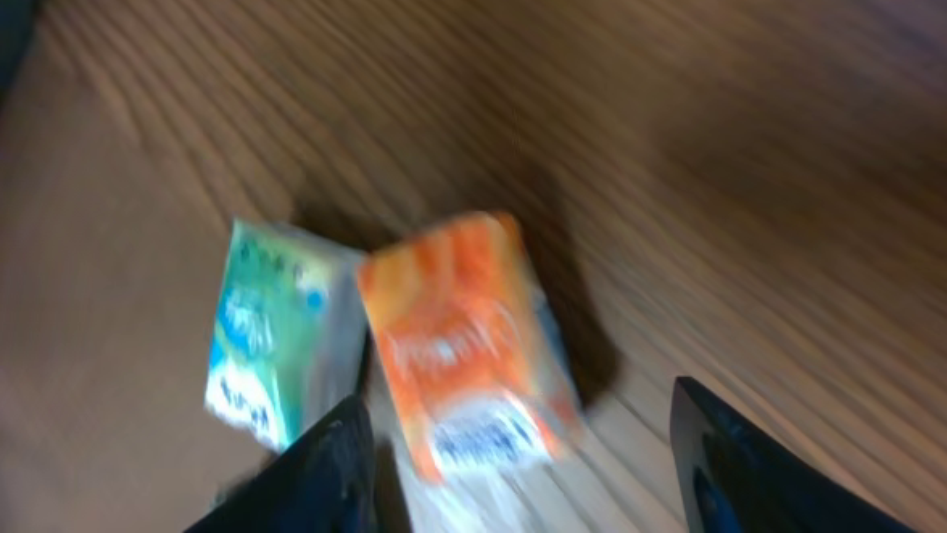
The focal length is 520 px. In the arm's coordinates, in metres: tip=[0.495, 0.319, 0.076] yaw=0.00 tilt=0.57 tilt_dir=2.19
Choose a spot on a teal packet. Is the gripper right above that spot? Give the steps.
Teal packet: at (289, 337)
Going straight down, the gripper lands at: (595, 353)
Gap right in the picture ≈ -0.097 m
Gap up in the picture ≈ 0.004 m
Picture right, in the arm's axes = (cos(yaw), sin(yaw)) = (cos(0.00), sin(0.00)) = (1.000, 0.000)
Picture up, in the arm's axes = (-sin(yaw), cos(yaw)) = (0.000, 1.000)
Move = gap right * picture right + gap up * picture up = -0.097 * (1.000, 0.000) + 0.004 * (0.000, 1.000) = (-0.097, 0.004) m
Target = tip + move = (0.495, 0.319) + (-0.097, 0.004) = (0.398, 0.323) m
Distance to move = sqrt((-0.097)^2 + 0.004^2) = 0.097 m
Lined up (within 0.02 m)? 0.097 >= 0.02, so no
